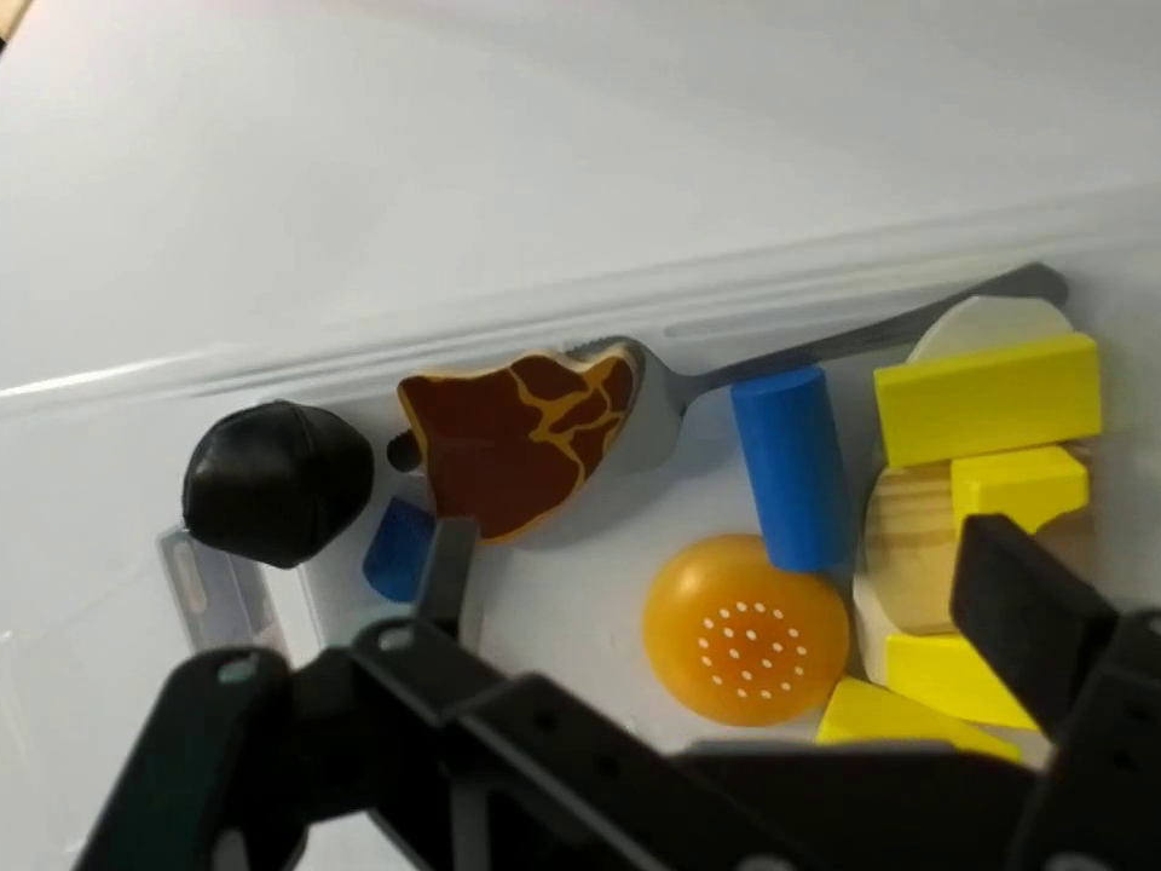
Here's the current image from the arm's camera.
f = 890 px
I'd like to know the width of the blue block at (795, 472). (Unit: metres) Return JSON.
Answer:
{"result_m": 0.028}
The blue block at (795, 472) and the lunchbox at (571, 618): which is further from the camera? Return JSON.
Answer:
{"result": "lunchbox"}
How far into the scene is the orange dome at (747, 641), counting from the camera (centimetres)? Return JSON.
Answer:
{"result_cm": 28.4}
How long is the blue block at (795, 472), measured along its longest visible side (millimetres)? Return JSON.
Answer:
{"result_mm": 64}
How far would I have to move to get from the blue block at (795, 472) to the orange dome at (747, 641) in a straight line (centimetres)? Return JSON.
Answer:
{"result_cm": 5.7}
